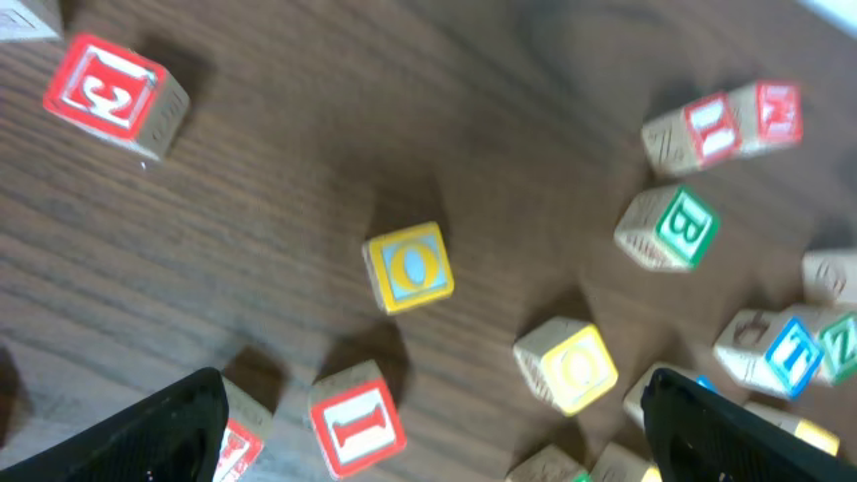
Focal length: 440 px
How far forward until the jaws are level with the yellow-topped cube at (x=406, y=259) in cm? Just the number. 8.1
Relative to my gripper, is the green-faced cube at (x=667, y=226) on the left or the right? right
In gripper-forward terms, how far away is the green-faced cube at (x=667, y=226) from the tips in cm? Just the number. 11.7
